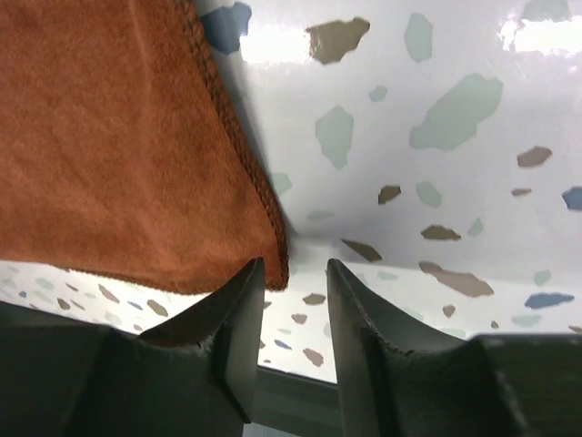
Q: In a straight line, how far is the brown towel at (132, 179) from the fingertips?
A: 7.9 cm
